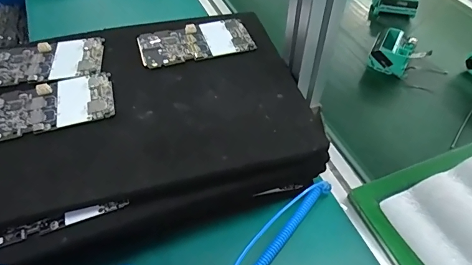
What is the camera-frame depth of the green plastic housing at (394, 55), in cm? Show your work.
Edges: (401, 30), (382, 73)
Real size across the line of sight ≈ 7.2 cm
Apparent size = √((401 − 382)² + (73 − 30)²) = 47 px
Focal length ≈ 360 px
Distance from the camera = focal length × real size ÷ apparent size = 360 × 7.2 ÷ 47 = 55.1 cm
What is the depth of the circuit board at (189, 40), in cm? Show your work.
Edges: (139, 52), (248, 32)
Real size across the line of sight ≈ 13.1 cm
Apparent size = √((248 − 139)² + (52 − 32)²) = 111 px
Distance from the camera = focal length × real size ÷ apparent size = 360 × 13.1 ÷ 111 = 42.5 cm
